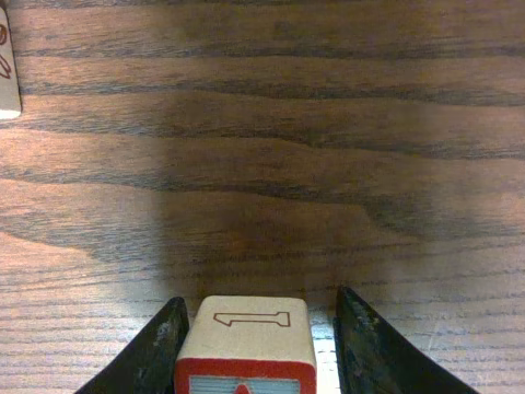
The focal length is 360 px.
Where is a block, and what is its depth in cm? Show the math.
Location: (247, 350)
Endpoints: (184, 344), (312, 344)
Span in pixels = 312 − 184 = 128 px
Real span ≈ 2.9 cm
Depth = focal length × real span ÷ span in pixels = 360 × 2.9 ÷ 128 = 8.2 cm
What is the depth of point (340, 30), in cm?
8.9
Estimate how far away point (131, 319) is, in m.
0.10
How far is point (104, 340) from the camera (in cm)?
10.7
